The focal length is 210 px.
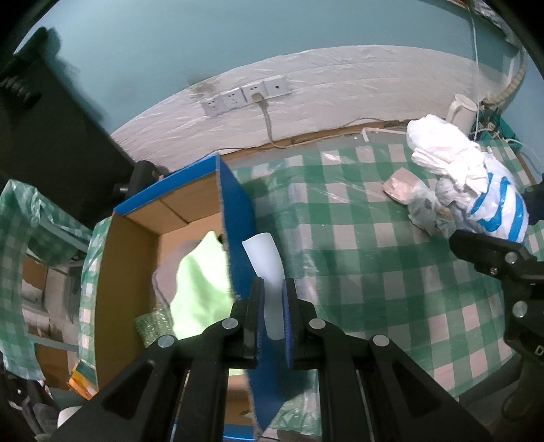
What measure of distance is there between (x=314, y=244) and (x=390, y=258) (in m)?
0.10

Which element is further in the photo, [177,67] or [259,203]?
[177,67]

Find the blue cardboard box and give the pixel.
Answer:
(235, 217)

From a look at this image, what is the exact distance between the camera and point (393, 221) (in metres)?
0.26

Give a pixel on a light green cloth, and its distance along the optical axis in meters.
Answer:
(201,289), 0.230 meters

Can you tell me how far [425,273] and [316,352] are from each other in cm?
24.4

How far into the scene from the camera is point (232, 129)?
0.81 meters

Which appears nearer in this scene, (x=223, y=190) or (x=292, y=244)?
(x=223, y=190)

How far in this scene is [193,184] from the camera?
0.921ft

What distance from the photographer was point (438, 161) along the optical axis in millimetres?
78

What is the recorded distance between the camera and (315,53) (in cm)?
51.9

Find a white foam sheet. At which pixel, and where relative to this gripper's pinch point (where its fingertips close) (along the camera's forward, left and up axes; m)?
(267, 261), offset (0.002, 0.002, 0.014)

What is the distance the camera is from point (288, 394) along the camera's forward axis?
0.19 meters

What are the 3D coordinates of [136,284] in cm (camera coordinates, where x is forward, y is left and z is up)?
(29.5, 23.0, -9.5)

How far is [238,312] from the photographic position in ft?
0.30

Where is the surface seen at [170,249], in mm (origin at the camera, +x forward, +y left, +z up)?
(351, 183, -37)

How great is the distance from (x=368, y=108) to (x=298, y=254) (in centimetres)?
81.2

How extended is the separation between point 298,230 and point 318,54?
67.0cm

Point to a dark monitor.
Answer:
(51,135)

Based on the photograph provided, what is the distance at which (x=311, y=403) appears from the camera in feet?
0.56

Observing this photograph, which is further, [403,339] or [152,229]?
[152,229]
